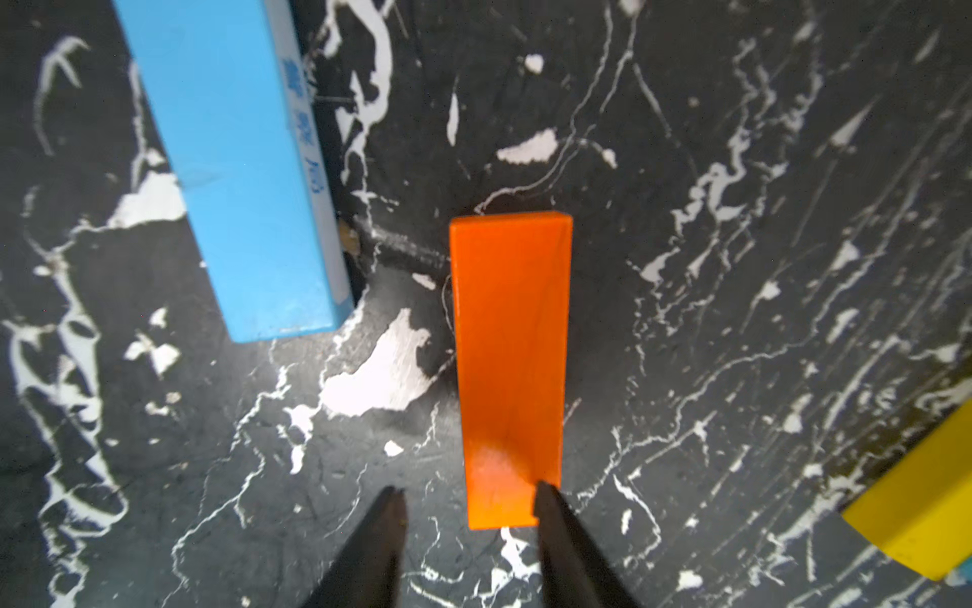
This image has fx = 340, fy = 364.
Question: left/right + up/down from the gripper axis to the orange bar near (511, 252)
Answer: right 0.8 cm, then up 6.3 cm

Question: What's the approach-axis offset to the orange bar from the fingertips?
Answer: 1.4 cm

